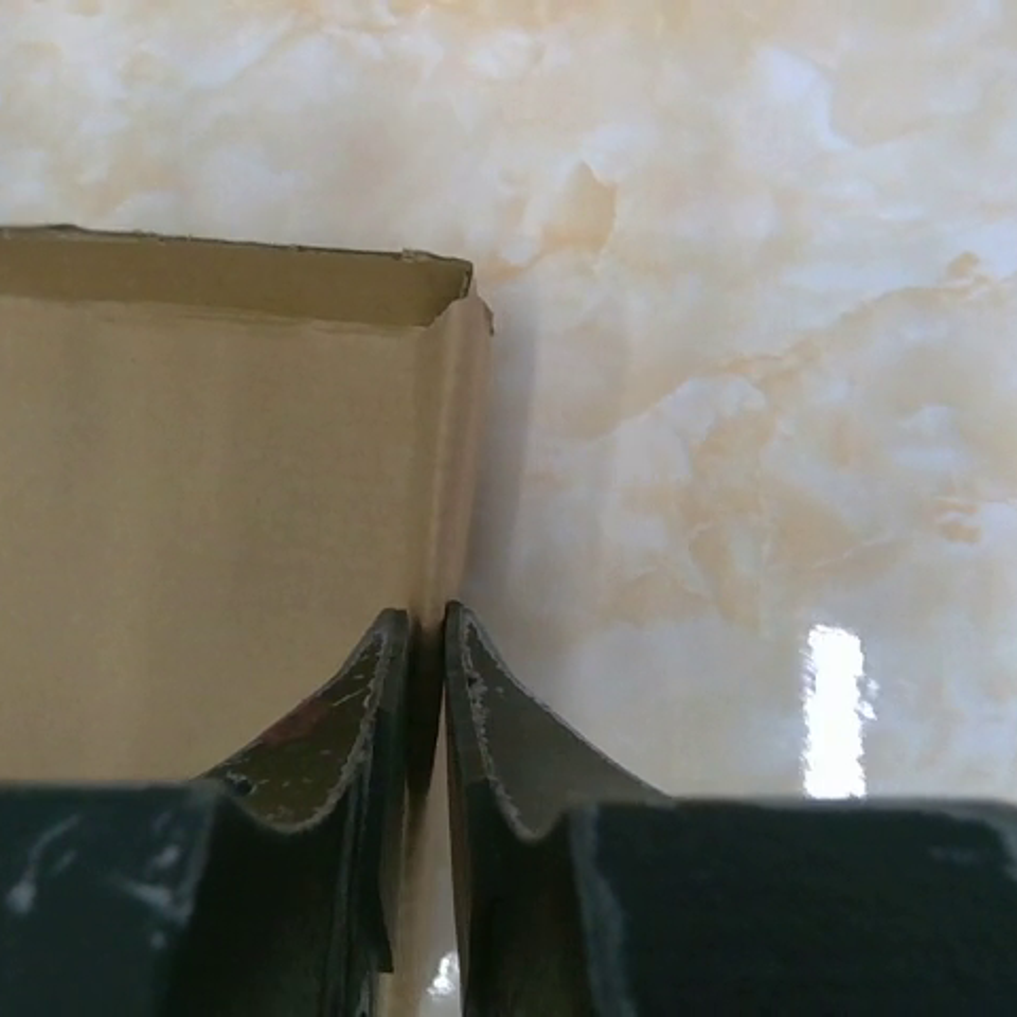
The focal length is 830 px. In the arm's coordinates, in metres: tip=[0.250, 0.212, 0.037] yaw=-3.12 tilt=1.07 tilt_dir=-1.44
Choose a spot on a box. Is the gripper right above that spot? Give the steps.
Box: pixel (104, 486)
Going straight down, the gripper lands at: (435, 629)
Gap right in the picture ≈ -0.074 m
Gap up in the picture ≈ 0.031 m
Picture right, in the arm's axes = (cos(yaw), sin(yaw)) = (cos(-3.12), sin(-3.12)) = (-1.000, -0.022)
Picture up, in the arm's axes = (-sin(yaw), cos(yaw)) = (0.022, -1.000)
Move = gap right · picture right + gap up · picture up = -0.074 · (-1.000, -0.022) + 0.031 · (0.022, -1.000) = (0.075, -0.029) m
Target = tip + move = (0.250, 0.212) + (0.075, -0.029) = (0.325, 0.183) m
Distance to move = √(0.075² + (-0.029)²) = 0.080 m
Lined up (within 0.02 m)? 0.080 ≥ 0.02, so no
